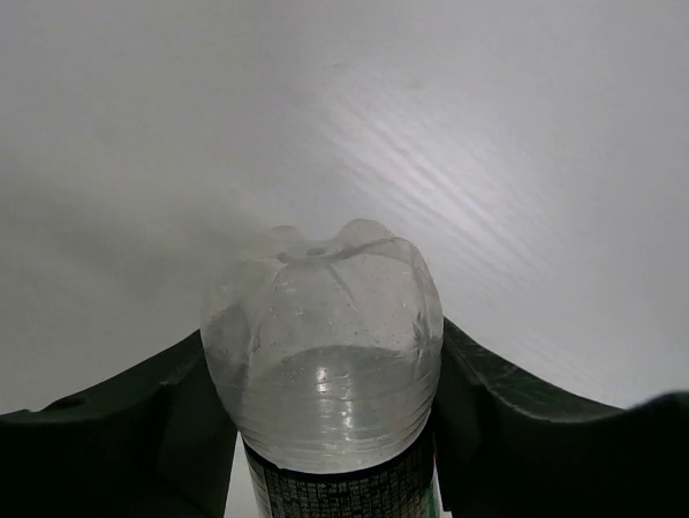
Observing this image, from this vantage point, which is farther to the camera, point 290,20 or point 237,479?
point 237,479

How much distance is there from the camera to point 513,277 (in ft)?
0.743

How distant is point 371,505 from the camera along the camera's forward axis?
0.311ft

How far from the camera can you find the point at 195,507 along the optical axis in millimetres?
92

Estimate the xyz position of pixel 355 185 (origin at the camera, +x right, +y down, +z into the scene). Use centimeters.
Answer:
(0.5, -3.2, 19.8)

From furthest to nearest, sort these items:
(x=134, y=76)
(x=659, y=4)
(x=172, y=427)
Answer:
(x=659, y=4) > (x=134, y=76) > (x=172, y=427)

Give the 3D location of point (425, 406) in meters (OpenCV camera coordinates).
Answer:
(0.019, 0.034, 0.103)

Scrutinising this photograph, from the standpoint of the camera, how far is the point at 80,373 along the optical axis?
0.593ft

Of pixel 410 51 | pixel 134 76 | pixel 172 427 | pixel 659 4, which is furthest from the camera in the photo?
pixel 659 4

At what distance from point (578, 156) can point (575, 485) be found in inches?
8.41

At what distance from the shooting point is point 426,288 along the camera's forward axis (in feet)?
0.692

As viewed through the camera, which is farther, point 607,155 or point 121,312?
point 607,155

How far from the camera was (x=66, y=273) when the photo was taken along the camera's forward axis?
17.4 centimetres

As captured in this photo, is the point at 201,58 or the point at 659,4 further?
the point at 659,4

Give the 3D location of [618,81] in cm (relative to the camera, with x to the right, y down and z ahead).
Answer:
(13.8, -8.9, 22.4)

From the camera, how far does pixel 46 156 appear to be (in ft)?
0.546

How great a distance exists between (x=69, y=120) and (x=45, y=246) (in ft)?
0.156

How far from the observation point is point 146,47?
169mm

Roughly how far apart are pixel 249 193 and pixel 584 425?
164 millimetres

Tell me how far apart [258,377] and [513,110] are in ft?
0.585

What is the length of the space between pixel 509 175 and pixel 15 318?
0.719 ft

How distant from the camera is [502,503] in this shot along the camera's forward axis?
66 mm

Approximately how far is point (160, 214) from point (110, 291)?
37mm
